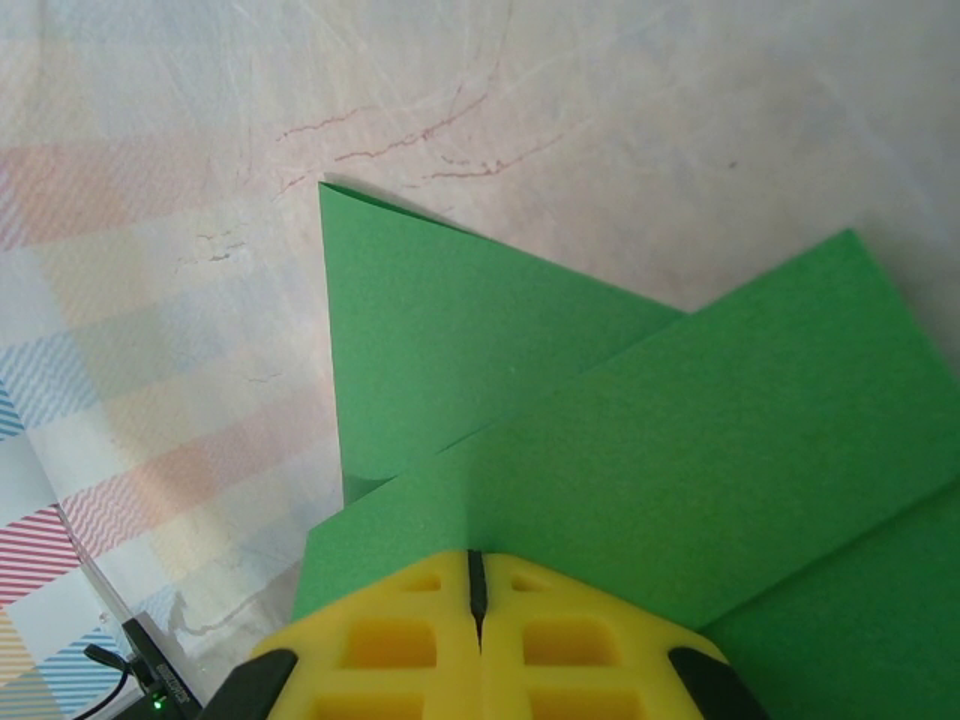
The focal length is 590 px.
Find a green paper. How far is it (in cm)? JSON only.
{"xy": [722, 456], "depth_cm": 5.7}
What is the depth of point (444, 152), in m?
0.068
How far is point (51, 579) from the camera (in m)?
0.612
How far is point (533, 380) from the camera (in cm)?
7.1
